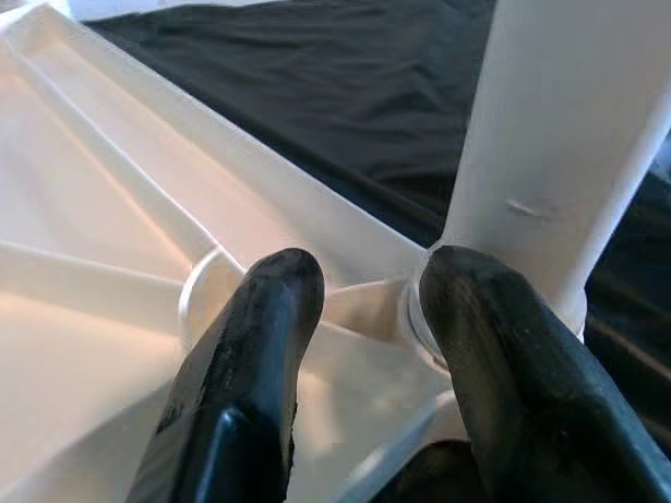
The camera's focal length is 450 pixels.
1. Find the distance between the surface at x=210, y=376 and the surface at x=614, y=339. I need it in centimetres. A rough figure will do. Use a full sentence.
From the surface at x=210, y=376 to the surface at x=614, y=339 it is 18 centimeters.
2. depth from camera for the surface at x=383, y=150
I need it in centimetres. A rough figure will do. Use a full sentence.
The surface at x=383, y=150 lies at roughly 29 centimeters from the camera.
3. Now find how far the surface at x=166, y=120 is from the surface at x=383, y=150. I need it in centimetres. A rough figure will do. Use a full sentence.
Going straight from the surface at x=383, y=150 to the surface at x=166, y=120 covers 13 centimeters.
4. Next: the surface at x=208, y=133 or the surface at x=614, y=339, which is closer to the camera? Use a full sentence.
Checking the surface at x=208, y=133 against the surface at x=614, y=339, the one with less depth is the surface at x=614, y=339.
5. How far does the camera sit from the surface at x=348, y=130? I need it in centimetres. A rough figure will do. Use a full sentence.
The estimated depth of the surface at x=348, y=130 from the camera is 31 centimeters.
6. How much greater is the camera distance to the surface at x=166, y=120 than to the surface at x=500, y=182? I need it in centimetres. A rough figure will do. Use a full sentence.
From the camera, the surface at x=166, y=120 is more distant than the surface at x=500, y=182 by 17 centimeters.
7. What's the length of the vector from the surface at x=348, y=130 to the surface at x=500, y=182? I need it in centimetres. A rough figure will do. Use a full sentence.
The distance of the surface at x=348, y=130 from the surface at x=500, y=182 is about 23 centimeters.
